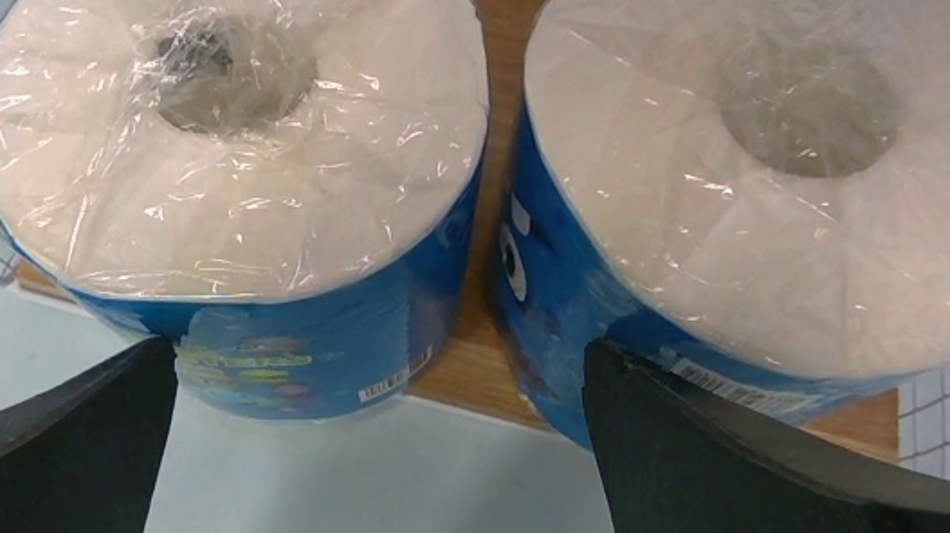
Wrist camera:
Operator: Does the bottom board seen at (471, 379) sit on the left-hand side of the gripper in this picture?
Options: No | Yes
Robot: No
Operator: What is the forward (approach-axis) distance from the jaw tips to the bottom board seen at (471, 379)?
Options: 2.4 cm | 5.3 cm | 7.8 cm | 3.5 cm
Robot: 3.5 cm
